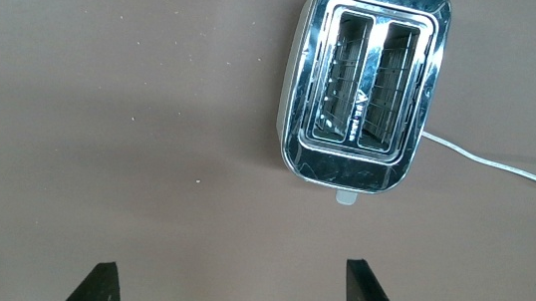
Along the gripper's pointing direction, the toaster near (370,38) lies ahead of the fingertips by twenty-six centimetres.
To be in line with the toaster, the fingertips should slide thirteen centimetres to the right.
